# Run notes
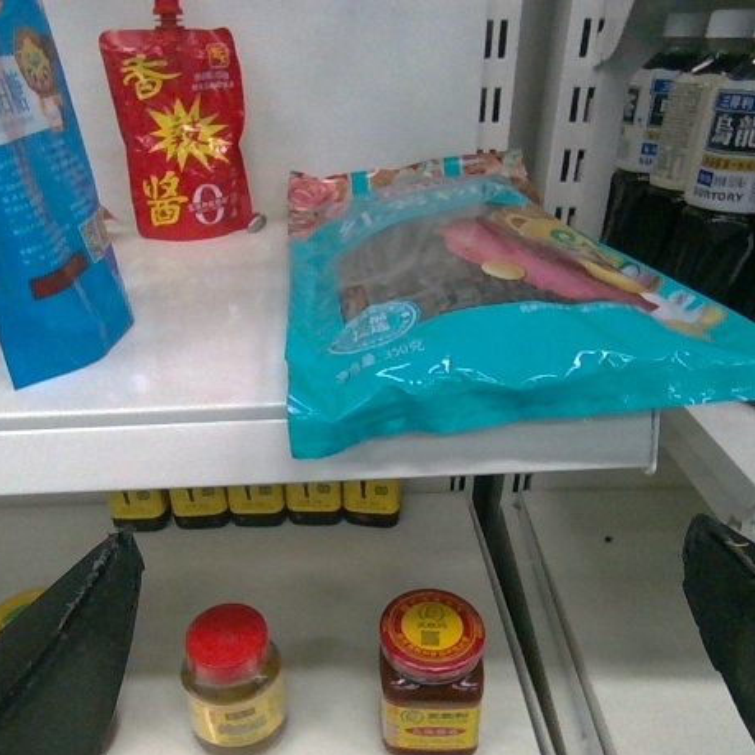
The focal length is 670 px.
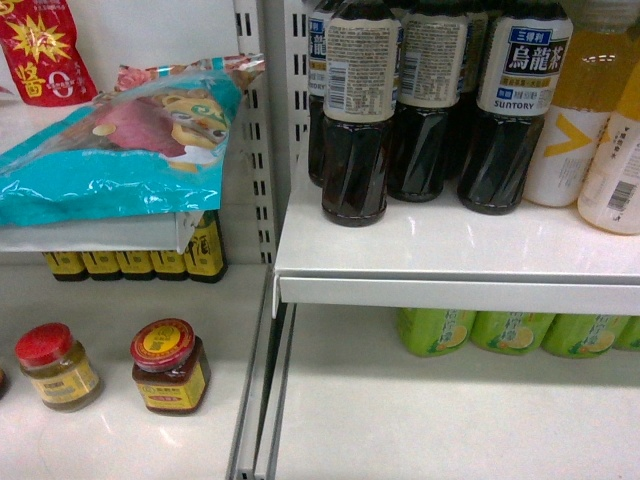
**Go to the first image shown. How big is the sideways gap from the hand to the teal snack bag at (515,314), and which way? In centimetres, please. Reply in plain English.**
Probably 6.3 cm right.

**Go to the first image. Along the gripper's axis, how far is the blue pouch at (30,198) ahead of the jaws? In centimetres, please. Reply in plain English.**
Looks like 22.0 cm.

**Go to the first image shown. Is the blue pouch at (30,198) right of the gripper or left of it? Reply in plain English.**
Going by the photo, left.

